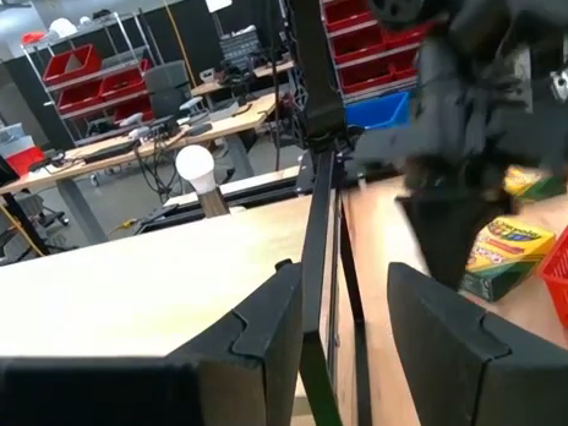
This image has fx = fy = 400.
the surface at <435, 218> vs the surface at <143, 142> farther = surface at <143, 142>
camera-to-surface at <202, 242> distance (inches) = 12
nearer to lens (the surface at <419, 371> / the surface at <447, 283>) = surface at <419, 371>
camera depth of the surface at <23, 76> (inches) = 161
the surface at <370, 325> depth (inches) = 15
the surface at <447, 283> distance from the surface at <419, 371> (inches) = 8
